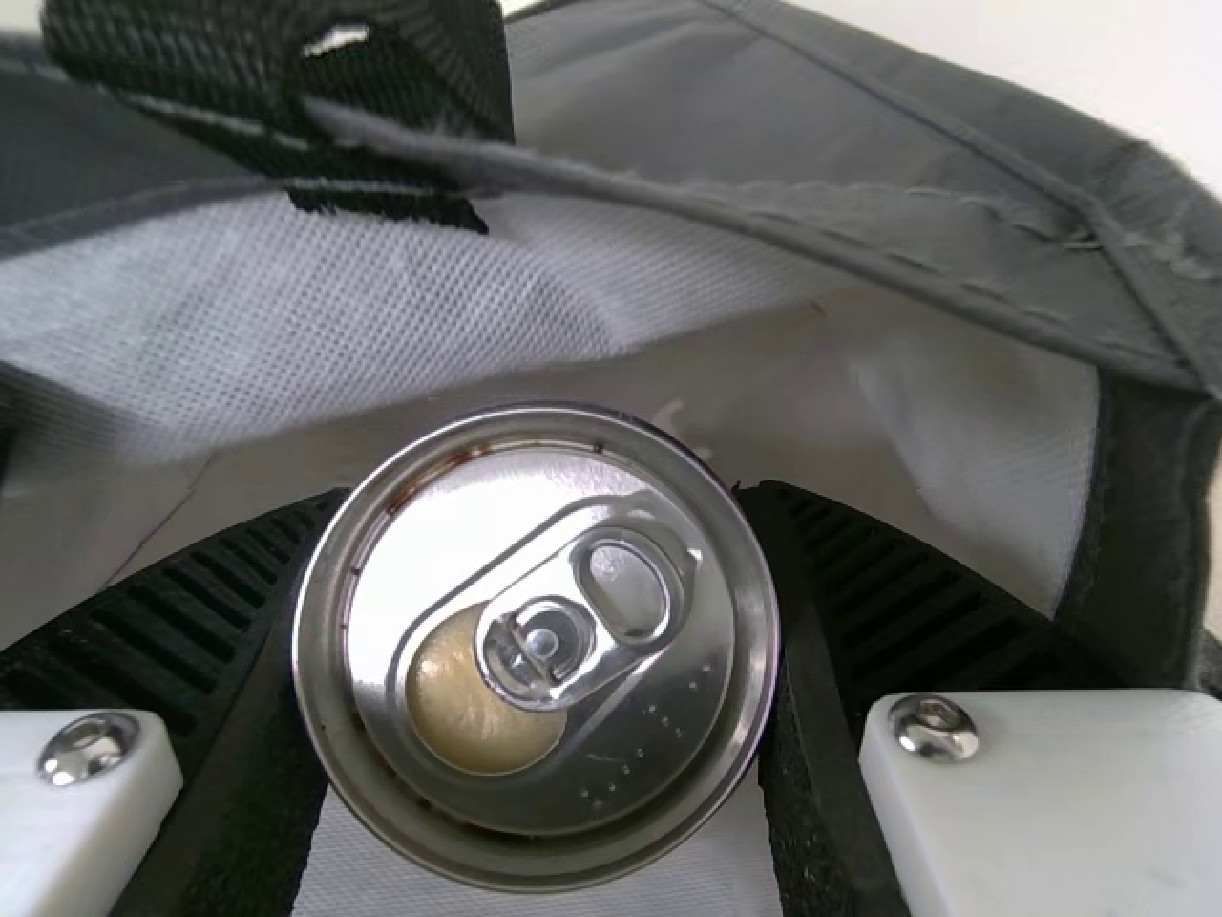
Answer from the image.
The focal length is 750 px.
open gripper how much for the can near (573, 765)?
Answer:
Approximately 5.3 cm
